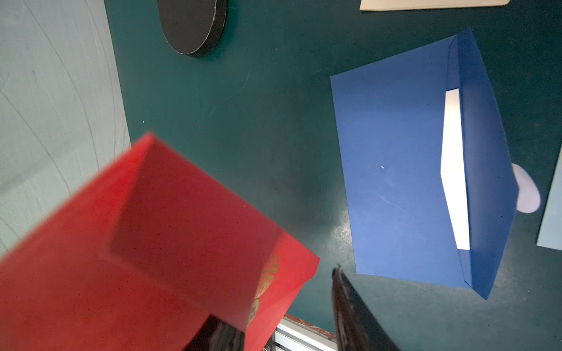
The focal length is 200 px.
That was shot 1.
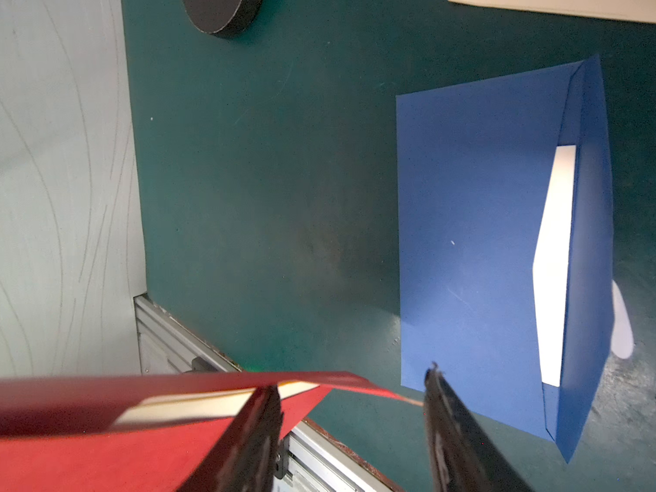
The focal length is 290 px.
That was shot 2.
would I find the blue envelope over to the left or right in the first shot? right
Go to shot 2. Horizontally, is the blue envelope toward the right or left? right
